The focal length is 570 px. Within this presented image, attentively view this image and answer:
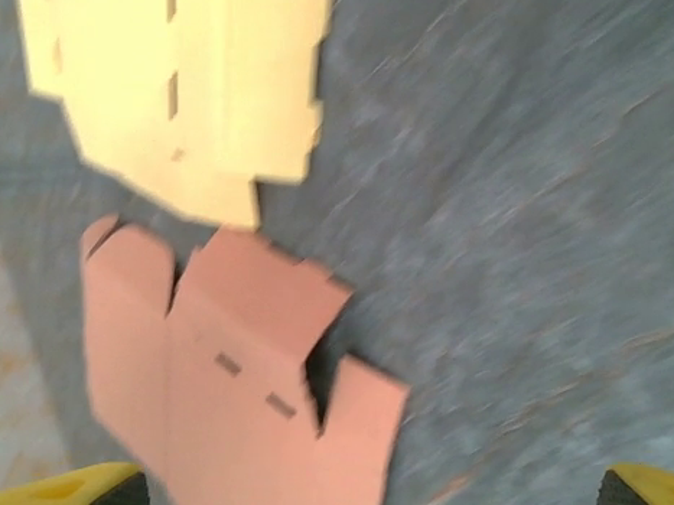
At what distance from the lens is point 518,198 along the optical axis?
0.18m

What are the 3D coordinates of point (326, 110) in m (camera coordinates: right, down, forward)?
(-0.004, -0.061, 0.245)

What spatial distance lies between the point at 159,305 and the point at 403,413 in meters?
0.20

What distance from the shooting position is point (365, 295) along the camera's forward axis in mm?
245

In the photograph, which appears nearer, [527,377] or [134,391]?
[527,377]

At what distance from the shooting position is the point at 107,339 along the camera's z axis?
42.8cm

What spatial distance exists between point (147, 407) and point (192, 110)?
0.23 metres

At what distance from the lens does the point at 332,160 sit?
24.7 centimetres

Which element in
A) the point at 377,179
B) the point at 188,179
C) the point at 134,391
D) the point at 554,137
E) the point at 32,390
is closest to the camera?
the point at 554,137

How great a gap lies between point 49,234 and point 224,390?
33.3 cm

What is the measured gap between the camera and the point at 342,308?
0.26 metres

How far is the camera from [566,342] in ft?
0.58

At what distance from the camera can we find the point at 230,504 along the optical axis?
344 mm

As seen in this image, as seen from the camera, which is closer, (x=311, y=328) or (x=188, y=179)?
(x=311, y=328)

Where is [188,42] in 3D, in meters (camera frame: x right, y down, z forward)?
(-0.067, -0.095, 0.262)

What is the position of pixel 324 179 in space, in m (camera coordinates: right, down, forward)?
(-0.005, -0.032, 0.253)

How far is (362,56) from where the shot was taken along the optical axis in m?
0.22

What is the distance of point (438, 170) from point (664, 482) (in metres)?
0.14

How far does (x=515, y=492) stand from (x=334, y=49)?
0.618 feet

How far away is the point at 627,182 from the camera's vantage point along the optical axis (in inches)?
6.19

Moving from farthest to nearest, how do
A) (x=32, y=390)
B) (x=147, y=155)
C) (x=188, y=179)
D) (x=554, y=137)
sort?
1. (x=32, y=390)
2. (x=147, y=155)
3. (x=188, y=179)
4. (x=554, y=137)

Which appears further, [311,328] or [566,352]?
[311,328]

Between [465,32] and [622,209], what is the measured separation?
79 millimetres
